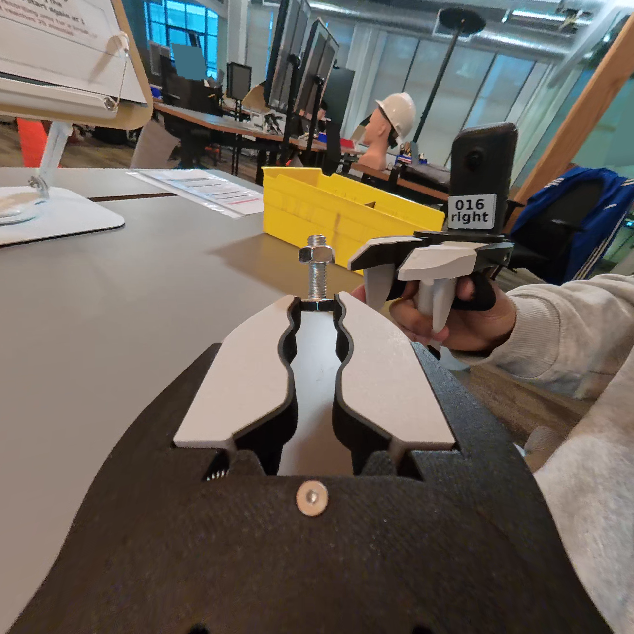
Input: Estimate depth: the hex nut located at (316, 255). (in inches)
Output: 5.0 in
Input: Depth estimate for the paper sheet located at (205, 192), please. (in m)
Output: 0.593 m
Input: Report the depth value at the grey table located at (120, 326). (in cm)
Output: 22.9 cm
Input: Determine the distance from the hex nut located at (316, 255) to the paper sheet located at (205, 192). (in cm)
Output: 58.4 cm
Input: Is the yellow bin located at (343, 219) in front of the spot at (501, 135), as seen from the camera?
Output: No
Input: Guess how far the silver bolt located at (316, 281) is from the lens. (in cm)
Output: 13.0 cm
